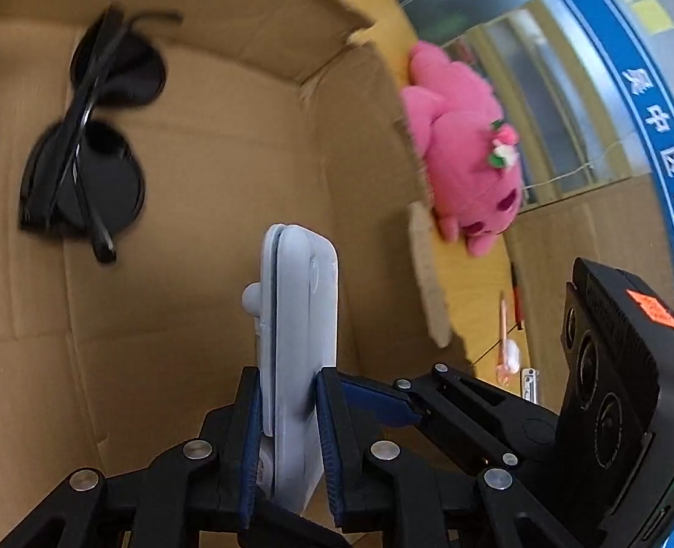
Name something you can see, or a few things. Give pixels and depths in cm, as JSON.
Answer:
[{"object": "open cardboard box", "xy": [184, 148], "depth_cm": 17.8}, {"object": "pink plush", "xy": [469, 160], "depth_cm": 34.2}, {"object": "yellow table", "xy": [481, 300], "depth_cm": 47.4}]

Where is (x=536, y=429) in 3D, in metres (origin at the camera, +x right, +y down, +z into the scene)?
(0.076, 0.056, 0.116)

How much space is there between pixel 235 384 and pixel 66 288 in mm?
92

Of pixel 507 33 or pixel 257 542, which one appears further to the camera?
pixel 507 33

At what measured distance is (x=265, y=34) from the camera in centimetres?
21.1

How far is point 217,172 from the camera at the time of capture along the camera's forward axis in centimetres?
19.1

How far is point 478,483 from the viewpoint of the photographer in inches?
2.70

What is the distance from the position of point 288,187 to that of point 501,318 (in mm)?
425

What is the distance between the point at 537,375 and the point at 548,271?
0.192 m

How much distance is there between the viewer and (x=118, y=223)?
0.450 ft

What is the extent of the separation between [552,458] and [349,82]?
0.252 metres

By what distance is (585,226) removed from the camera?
57.4 cm

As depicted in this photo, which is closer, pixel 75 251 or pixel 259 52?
pixel 75 251

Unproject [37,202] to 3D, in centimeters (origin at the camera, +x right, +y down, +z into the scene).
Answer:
(-10.5, -2.6, 9.9)

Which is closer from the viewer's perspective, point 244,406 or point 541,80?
point 244,406

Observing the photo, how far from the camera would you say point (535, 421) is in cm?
12.1

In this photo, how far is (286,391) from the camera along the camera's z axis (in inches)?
4.26

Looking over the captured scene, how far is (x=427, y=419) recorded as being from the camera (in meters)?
0.136
